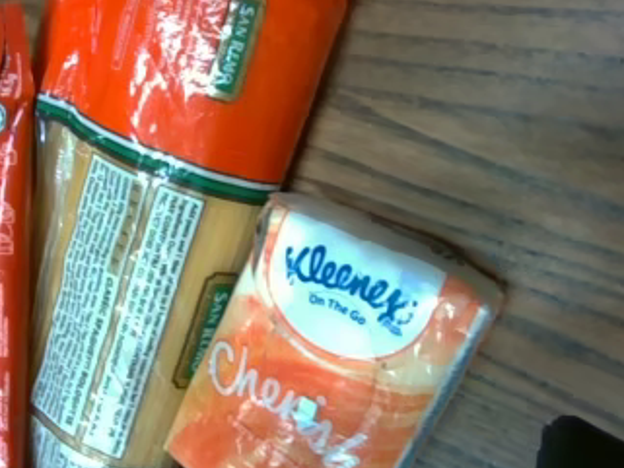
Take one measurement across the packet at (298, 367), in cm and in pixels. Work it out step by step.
Physical size ≈ 5.0 cm
Edge pixels: (220, 325), (425, 435)
Size in the image = √((425 - 220)² + (435 - 325)²) = 233 px
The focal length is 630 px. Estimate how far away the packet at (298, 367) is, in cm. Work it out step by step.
Distance from the camera = focal length × physical size / size in the image = 630 × 5.0 / 233 = 13.5 cm
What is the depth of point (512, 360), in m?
0.140
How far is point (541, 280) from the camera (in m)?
0.136
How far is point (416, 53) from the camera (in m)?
0.148
